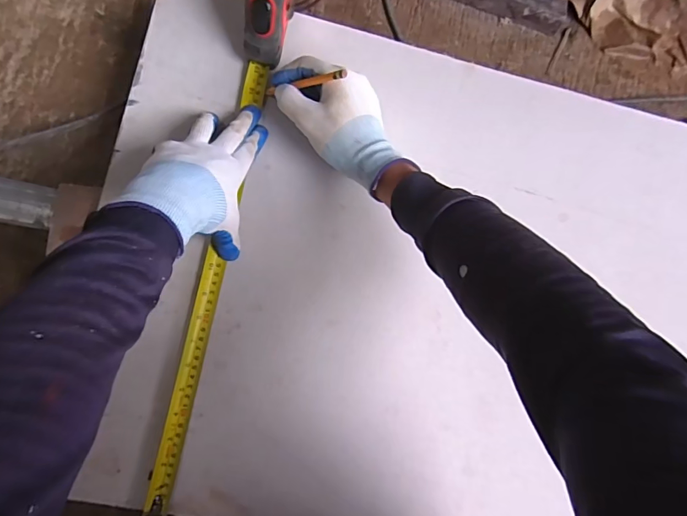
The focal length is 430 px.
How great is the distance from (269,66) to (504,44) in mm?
353

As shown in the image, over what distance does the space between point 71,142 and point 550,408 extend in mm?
602

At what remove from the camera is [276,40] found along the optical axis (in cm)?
46.1

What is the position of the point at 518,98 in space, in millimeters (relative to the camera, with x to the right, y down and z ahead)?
(207, -188, 517)

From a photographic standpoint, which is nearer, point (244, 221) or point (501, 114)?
point (244, 221)

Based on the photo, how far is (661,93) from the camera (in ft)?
2.11

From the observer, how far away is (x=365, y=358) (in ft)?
1.55

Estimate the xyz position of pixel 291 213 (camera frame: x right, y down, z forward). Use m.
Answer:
(-0.058, -0.049, 0.472)

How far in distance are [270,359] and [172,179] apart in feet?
0.73

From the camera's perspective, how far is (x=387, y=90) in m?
0.52

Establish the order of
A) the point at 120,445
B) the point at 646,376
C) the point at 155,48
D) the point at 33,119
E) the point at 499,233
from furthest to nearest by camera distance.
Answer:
the point at 33,119 → the point at 155,48 → the point at 120,445 → the point at 499,233 → the point at 646,376

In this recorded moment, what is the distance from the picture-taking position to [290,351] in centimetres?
46.5

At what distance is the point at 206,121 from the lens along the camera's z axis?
443 millimetres

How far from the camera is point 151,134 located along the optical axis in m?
0.48

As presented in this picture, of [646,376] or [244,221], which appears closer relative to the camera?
[646,376]

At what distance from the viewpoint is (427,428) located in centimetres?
47.2

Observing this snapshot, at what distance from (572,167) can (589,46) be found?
0.26m

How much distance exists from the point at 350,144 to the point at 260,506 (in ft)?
1.25

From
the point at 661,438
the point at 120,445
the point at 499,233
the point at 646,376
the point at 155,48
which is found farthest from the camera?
the point at 155,48

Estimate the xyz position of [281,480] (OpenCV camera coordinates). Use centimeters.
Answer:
(-6.5, 23.4, 45.2)

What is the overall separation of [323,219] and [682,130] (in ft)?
1.47

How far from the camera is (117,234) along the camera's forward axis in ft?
0.87

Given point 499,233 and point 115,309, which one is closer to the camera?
point 115,309
